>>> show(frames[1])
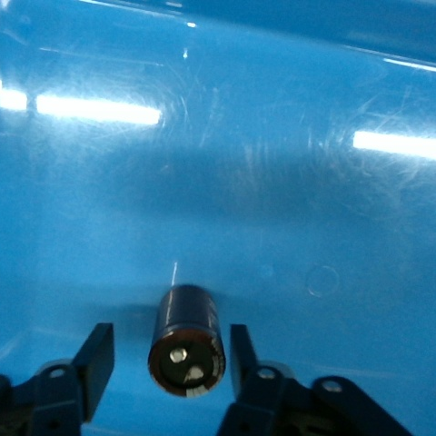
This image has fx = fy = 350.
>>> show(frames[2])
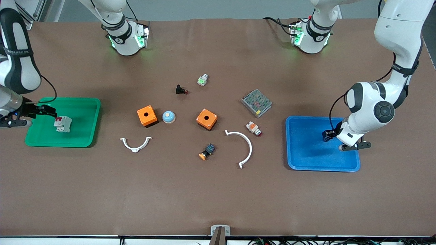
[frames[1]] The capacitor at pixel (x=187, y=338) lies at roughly 13 centimeters from the camera.
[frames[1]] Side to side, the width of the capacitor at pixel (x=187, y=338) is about 3 centimeters.
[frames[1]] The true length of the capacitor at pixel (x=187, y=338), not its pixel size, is 5 centimeters.
